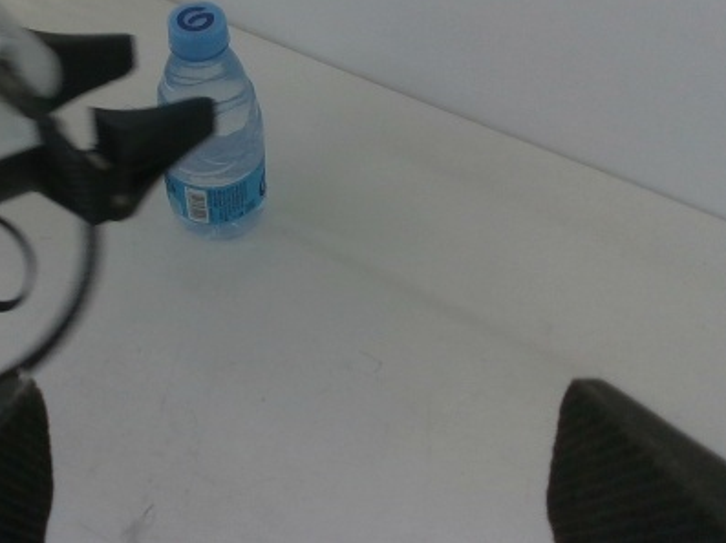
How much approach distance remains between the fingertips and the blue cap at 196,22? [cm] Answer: 36.1cm
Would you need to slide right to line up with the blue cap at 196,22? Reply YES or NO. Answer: NO
